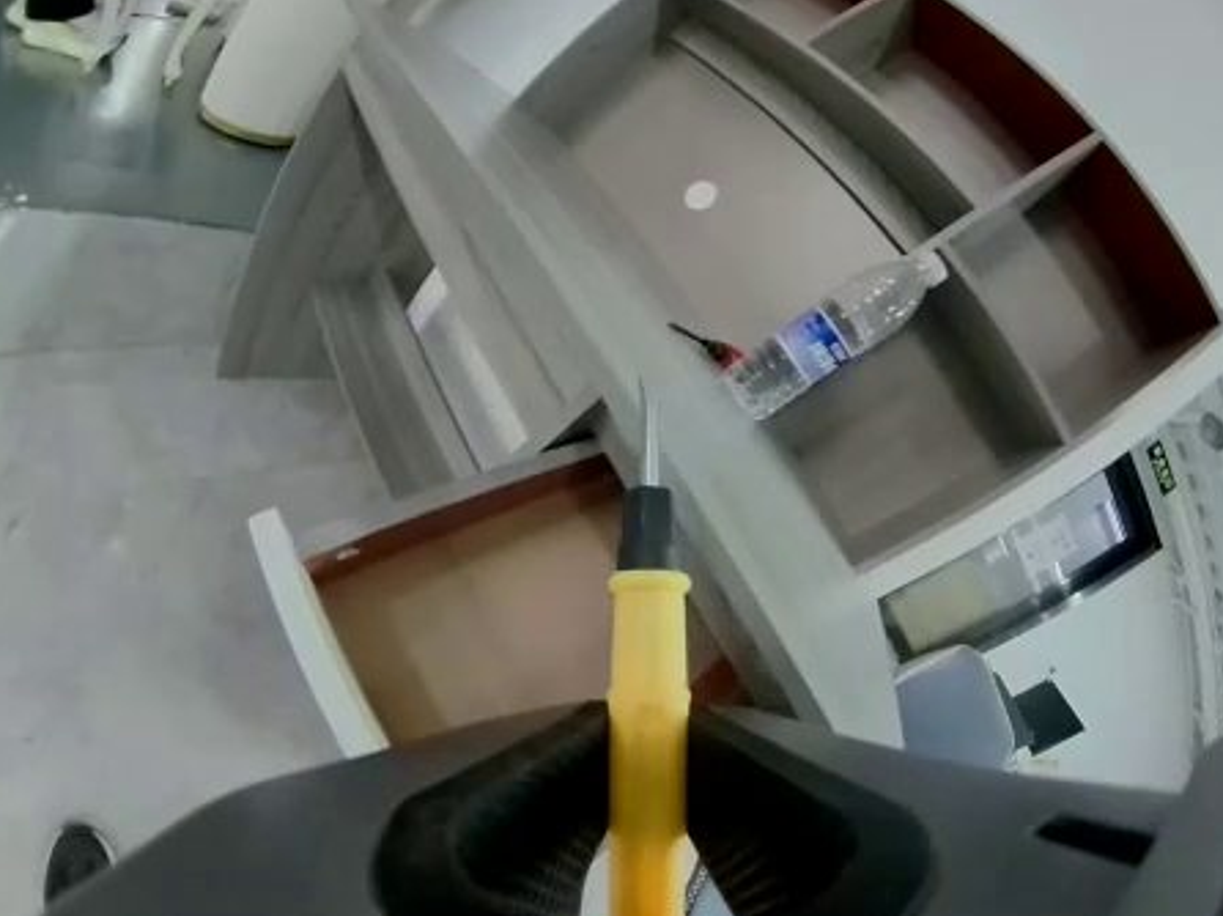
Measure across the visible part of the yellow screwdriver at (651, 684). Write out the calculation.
Actual span ≈ 2.0 cm
Edge pixels: (610, 684), (689, 684)
Span in the image = 689 - 610 = 79 px
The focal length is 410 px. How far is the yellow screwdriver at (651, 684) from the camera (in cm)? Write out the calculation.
Distance from the camera = focal length × actual span / span in the image = 410 × 2.0 / 79 = 10.4 cm
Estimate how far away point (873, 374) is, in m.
0.47
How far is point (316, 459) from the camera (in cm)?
72.2
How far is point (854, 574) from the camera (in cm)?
40.7
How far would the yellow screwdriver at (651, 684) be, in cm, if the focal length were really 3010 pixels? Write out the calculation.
Distance from the camera = focal length × actual span / span in the image = 3010 × 2.0 / 79 = 76.2 cm
